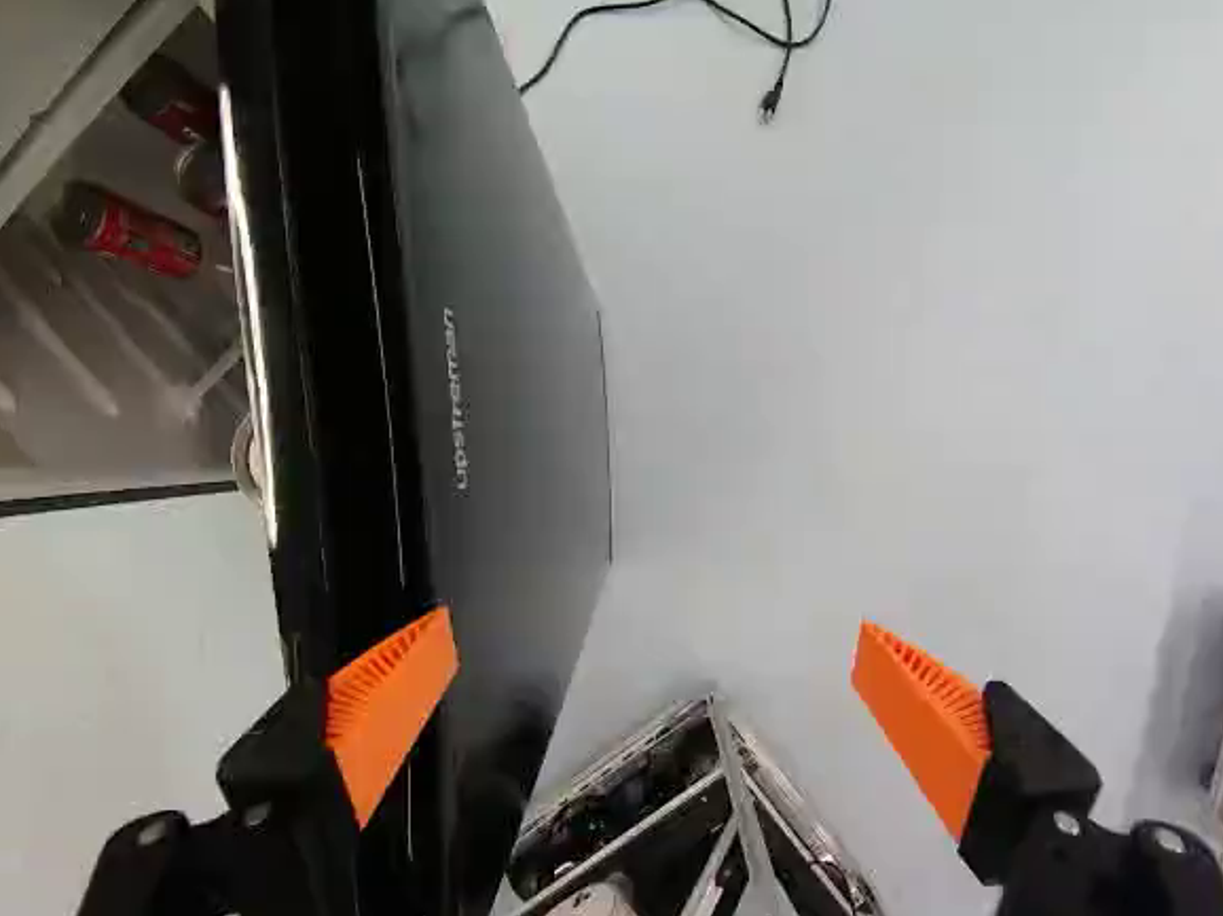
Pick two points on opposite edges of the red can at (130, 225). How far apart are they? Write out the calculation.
Physical size ~ 4.7 cm
Edges: (121, 256), (137, 206)
Size in the image = sqrt((137 - 121)**2 + (256 - 206)**2) = 52 px
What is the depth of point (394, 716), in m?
0.139
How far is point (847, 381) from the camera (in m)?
0.945
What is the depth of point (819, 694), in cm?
100.2
